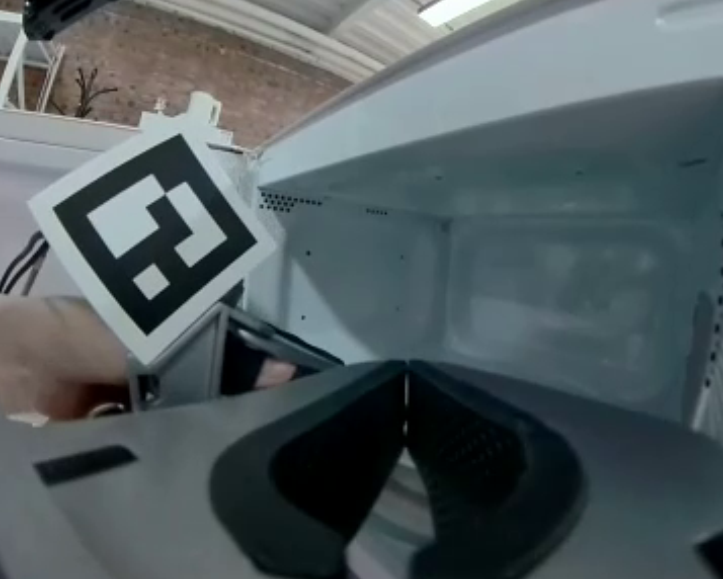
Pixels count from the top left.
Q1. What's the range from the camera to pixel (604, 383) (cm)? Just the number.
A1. 23.9

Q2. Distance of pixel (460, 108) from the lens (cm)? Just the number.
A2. 5.8

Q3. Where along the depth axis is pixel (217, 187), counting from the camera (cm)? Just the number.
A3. 10.0

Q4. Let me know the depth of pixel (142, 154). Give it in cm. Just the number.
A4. 8.4

